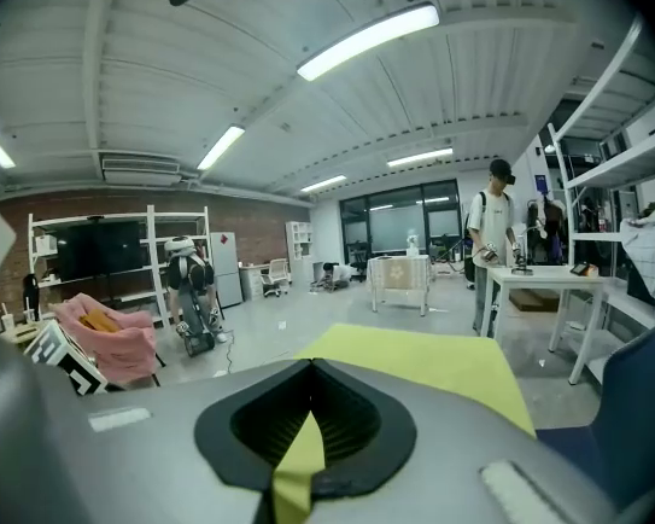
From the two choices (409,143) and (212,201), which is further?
(212,201)

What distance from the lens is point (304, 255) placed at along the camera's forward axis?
5.46 m

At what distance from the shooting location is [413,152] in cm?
316.2

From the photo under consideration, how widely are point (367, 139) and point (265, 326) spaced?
3.29m

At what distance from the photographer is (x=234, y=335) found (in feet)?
6.40

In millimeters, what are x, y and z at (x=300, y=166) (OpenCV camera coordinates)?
(-529, -2001, 3530)

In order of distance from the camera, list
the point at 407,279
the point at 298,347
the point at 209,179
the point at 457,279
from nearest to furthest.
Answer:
the point at 298,347
the point at 407,279
the point at 209,179
the point at 457,279

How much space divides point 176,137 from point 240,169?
1.50 metres

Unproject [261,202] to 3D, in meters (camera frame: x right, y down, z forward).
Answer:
(-1.700, -1.567, 4.427)

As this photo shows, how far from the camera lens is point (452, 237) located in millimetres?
3852

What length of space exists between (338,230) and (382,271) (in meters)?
3.02

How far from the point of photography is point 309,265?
16.596 feet

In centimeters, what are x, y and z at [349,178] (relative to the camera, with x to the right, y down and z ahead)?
(56.8, -214.2, 444.2)

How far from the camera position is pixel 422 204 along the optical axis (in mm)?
4095

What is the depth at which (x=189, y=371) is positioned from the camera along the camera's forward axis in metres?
1.18

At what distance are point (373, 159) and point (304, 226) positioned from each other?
2714mm

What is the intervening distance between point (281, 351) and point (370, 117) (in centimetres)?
311.2

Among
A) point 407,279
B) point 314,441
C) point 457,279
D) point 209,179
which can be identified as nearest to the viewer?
point 314,441

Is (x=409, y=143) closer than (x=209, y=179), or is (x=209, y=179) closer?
(x=409, y=143)

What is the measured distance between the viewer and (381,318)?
2.27 meters

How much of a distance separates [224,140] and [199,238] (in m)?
1.70

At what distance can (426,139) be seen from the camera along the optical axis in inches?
93.61
